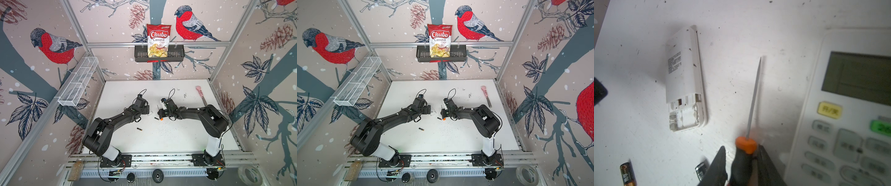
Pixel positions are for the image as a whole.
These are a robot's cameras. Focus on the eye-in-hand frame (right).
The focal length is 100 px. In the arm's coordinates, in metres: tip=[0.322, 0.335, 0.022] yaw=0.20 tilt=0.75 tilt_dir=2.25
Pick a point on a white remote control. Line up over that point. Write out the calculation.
White remote control: pixel (684, 77)
Going straight down, the gripper lands at: (740, 151)
Error right in the image ≈ -0.067 m
Error up in the image ≈ 0.071 m
Image right, in the arm's axes = (cos(yaw), sin(yaw)) = (cos(0.20), sin(0.20)) = (0.980, 0.199)
Image up, in the arm's axes = (-sin(yaw), cos(yaw)) = (-0.199, 0.980)
Move = error right * image right + error up * image up = -0.067 * (0.980, 0.199) + 0.071 * (-0.199, 0.980) = (-0.080, 0.056) m
Target = tip + move = (0.322, 0.335) + (-0.080, 0.056) = (0.242, 0.391) m
Length of the move = sqrt((-0.080)^2 + 0.056^2) = 0.098 m
Lined up to begin with (within 0.02 m)? 0.098 >= 0.02, so no
